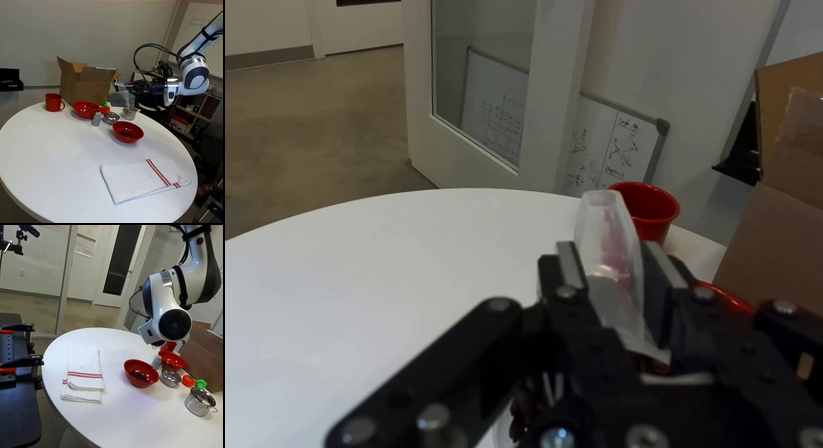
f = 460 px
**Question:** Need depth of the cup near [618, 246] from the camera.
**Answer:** The camera is 0.17 meters from the cup near [618, 246].

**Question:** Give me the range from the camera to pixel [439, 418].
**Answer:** Somewhere near 0.08 meters.

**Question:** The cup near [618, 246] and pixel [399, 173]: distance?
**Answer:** I'd say 2.06 meters.

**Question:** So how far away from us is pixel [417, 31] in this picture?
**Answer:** Somewhere near 1.73 meters.

